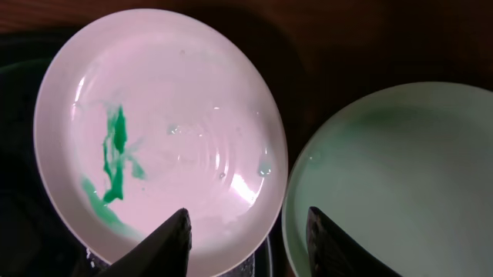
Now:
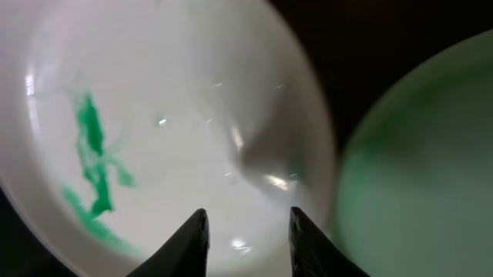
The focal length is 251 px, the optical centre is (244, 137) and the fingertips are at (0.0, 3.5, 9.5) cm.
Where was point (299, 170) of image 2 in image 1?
[268, 172]
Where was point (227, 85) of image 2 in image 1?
[223, 109]
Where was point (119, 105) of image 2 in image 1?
[142, 116]
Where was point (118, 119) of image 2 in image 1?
[139, 126]
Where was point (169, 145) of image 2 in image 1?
[175, 148]
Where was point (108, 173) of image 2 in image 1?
[124, 167]
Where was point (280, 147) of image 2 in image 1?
[253, 155]
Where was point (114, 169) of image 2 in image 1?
[130, 164]
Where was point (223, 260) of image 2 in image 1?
[207, 240]
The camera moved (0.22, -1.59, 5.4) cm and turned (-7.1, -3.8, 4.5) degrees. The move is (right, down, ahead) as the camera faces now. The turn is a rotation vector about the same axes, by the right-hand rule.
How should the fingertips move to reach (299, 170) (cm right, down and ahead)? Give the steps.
Match in image 1: (268, 172)
Lens distortion: small
Without the rotation = (268, 172) rotated by (7.1, 3.8, -4.5) degrees = (286, 138)
Disparity in y = 138 - 170 = -32 px
Pixels from centre = 138 - 137 = 1 px
Depth = (focal length × move down - pixels from centre × move ahead) / disparity = (251 × (-1.59) - 1 × 5.4) / (-32) = (-399.09 - 5.4) / (-32) = -404.49 / (-32) = 12.6 cm
Right of the camera = (x - centre x) × depth / focal length = (299 - 244) × 12.6 / 251 = 2.8 cm
Down from the camera = (y - centre y) × depth / focal length = (170 - 137) × 12.6 / 251 = 1.7 cm
From the fingertips = (right, down, depth) - fingertips = (2.8, 1.7, 12.6) - (0.0, 3.5, 9.5) = (2.8, -1.8, 3.1) cm
If I closed now, would that point be between the fingertips? no
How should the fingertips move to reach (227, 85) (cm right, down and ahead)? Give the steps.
Match in image 1: (223, 109)
Lens distortion: small
Without the rotation = (223, 109) rotated by (7.1, 3.8, -4.5) degrees = (236, 78)
Disparity in x = 236 - 227 = 9 px, too small to triangulate
Depth by eye ≈ 12.3 cm
Right of the camera = (x - centre x) × depth / focal length = (227 - 244) × 12.3 / 251 = -0.8 cm
Down from the camera = (y - centre y) × depth / focal length = (85 - 137) × 12.3 / 251 = -2.5 cm
From the fingertips = (right, down, depth) - fingertips = (-0.8, -2.5, 12.3) - (0.0, 3.5, 9.5) = (-0.8, -6.0, 2.8) cm
If I closed now, would that point be between the fingertips? no
